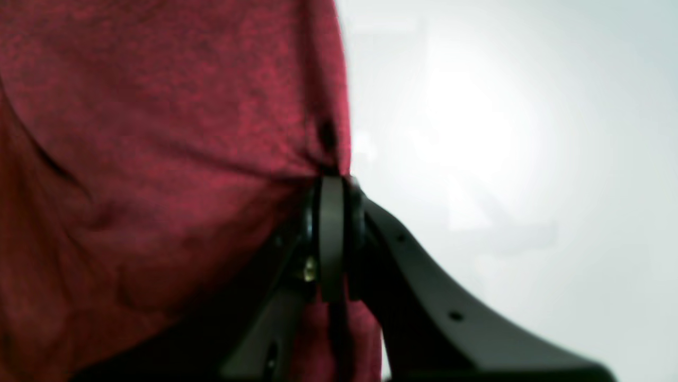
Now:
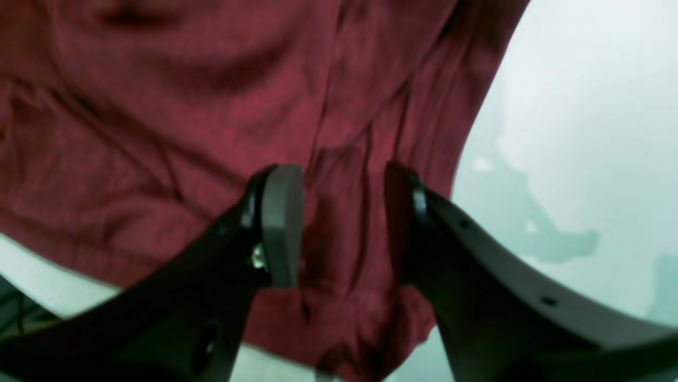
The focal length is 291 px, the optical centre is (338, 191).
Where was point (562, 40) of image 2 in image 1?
out of view
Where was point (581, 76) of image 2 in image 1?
out of view
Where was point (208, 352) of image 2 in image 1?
on the gripper
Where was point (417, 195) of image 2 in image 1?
on the gripper
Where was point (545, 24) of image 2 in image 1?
out of view
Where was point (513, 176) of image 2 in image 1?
out of view
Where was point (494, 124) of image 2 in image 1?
out of view
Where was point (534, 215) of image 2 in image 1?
out of view
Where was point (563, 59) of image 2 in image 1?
out of view
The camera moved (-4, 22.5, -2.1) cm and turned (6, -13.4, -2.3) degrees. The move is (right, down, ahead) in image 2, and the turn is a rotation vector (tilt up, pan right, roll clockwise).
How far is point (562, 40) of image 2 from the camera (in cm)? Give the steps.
Match in image 1: out of view, so can't triangulate
Estimated depth ≈ 15.7 cm
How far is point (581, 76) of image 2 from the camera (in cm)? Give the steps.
Match in image 1: out of view, so can't triangulate
Estimated depth ≈ 15.8 cm
